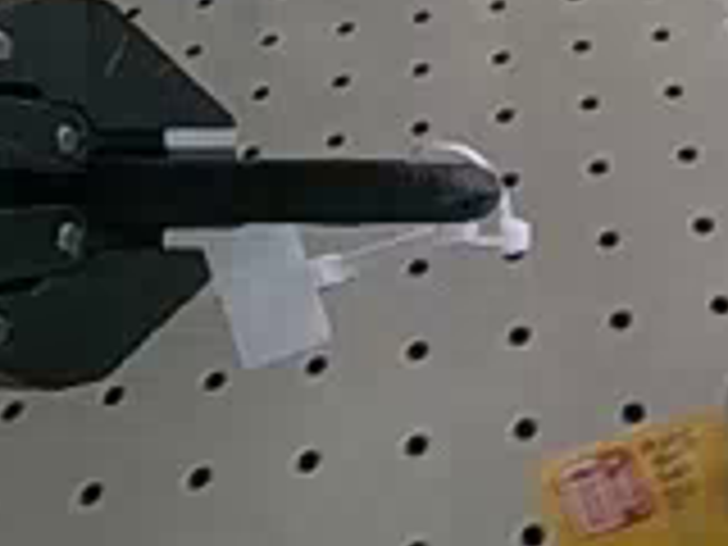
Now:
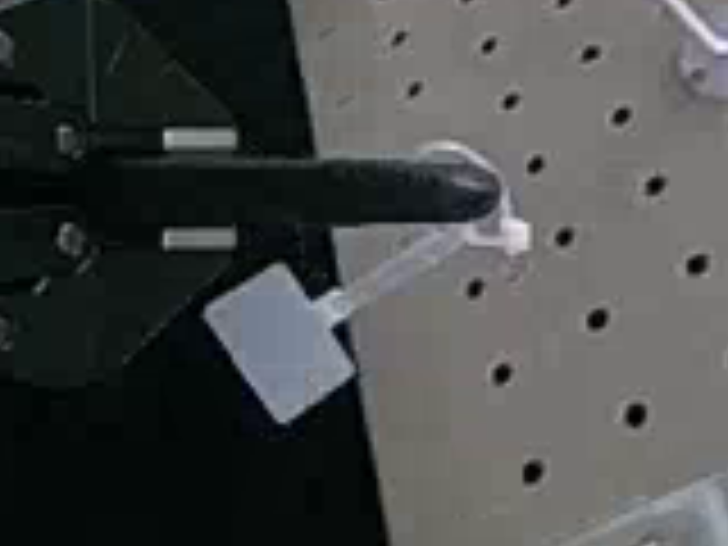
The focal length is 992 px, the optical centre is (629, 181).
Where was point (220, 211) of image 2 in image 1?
on the gripper
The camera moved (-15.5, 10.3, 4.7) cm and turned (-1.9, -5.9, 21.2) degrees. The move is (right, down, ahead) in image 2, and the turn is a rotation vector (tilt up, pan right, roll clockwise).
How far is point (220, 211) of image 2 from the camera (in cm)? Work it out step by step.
Match in image 1: it moves with the camera, so can't triangulate
Estimated depth ≈ 13.3 cm
